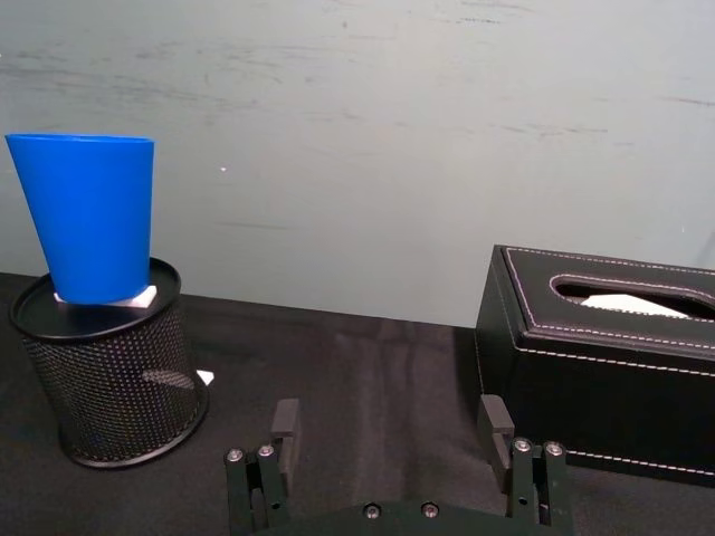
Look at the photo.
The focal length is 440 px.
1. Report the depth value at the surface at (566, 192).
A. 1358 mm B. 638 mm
B
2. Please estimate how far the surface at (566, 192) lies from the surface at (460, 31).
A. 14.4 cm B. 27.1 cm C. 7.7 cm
B
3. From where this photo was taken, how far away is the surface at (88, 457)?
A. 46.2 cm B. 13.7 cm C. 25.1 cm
C
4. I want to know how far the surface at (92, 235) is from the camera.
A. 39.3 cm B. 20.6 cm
B
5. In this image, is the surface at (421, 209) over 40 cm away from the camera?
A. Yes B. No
A
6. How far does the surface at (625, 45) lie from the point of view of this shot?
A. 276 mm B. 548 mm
B
